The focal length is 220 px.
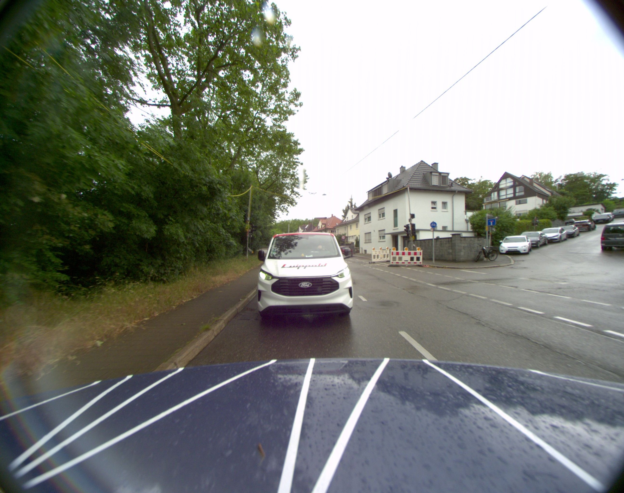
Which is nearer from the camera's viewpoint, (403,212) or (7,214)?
(7,214)

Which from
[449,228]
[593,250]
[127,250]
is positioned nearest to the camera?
[127,250]

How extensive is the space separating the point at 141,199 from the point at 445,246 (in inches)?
683

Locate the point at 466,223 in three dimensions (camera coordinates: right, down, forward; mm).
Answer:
(18227, -2946, 26016)

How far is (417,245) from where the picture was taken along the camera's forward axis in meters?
19.3

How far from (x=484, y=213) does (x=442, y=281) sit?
1793 centimetres

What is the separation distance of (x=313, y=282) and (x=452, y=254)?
14754 mm

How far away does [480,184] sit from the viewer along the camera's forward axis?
237 feet

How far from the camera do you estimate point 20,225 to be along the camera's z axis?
12.6 ft

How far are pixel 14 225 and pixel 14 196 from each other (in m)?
1.81

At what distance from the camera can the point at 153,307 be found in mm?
4753

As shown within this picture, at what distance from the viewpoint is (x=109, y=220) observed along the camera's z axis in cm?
506

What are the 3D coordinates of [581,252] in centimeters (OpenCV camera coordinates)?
(1984, 30, 1620)

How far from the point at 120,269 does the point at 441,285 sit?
10.7 m

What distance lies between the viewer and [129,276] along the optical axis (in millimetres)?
6398

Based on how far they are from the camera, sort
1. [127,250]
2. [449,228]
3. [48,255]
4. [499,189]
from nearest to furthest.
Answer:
1. [48,255]
2. [127,250]
3. [449,228]
4. [499,189]

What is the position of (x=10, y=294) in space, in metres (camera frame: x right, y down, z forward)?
(-4.93, 0.73, 3.57)

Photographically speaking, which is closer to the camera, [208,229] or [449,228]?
[208,229]

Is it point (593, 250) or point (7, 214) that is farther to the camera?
point (593, 250)

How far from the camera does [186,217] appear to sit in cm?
725

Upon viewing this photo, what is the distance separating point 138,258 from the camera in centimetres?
681

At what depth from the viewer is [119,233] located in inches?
199

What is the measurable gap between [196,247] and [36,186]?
223 inches
